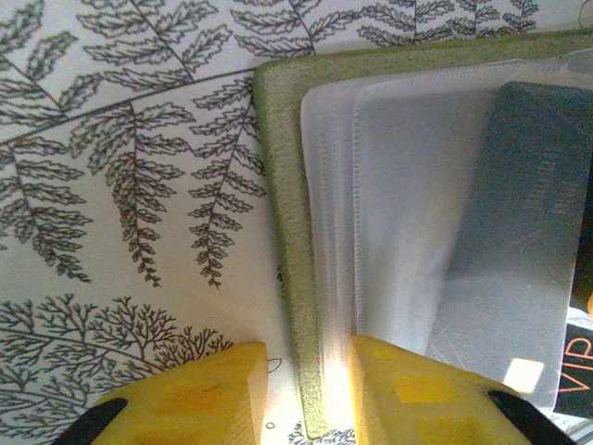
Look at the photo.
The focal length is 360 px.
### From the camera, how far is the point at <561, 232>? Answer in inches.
approx. 4.0 inches

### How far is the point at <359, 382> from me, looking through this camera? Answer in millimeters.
approx. 79 millimeters

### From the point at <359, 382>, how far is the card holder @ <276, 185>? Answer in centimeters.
approx. 4.6 centimeters

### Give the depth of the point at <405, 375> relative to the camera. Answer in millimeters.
approx. 71 millimeters

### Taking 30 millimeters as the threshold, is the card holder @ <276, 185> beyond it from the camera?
yes

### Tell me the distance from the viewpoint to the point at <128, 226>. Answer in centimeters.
approx. 6.8 centimeters

